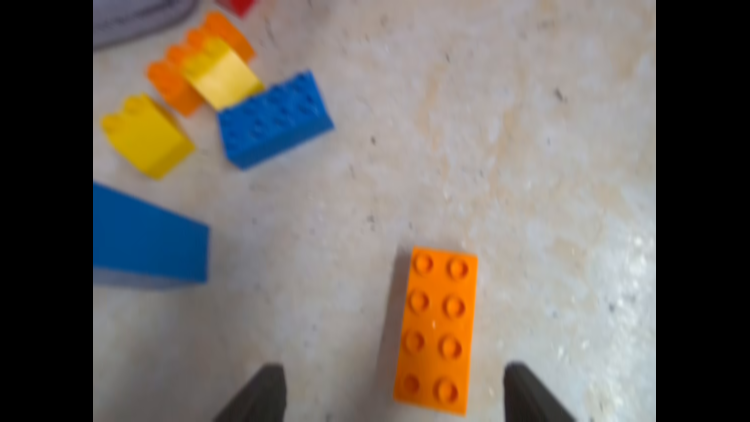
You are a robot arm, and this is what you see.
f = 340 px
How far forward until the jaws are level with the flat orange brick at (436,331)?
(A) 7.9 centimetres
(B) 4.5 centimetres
B

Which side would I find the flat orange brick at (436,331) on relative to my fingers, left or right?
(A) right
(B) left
A

